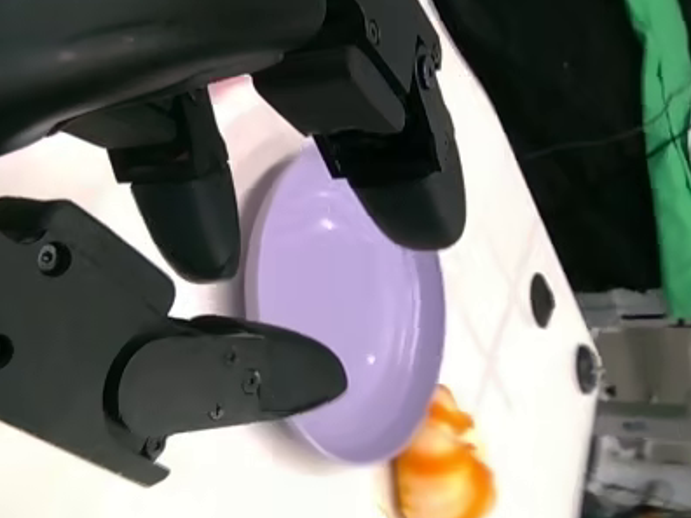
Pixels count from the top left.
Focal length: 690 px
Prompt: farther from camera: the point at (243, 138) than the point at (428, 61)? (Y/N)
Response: Y

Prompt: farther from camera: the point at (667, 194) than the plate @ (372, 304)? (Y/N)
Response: Y

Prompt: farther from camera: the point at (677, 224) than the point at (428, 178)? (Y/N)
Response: Y

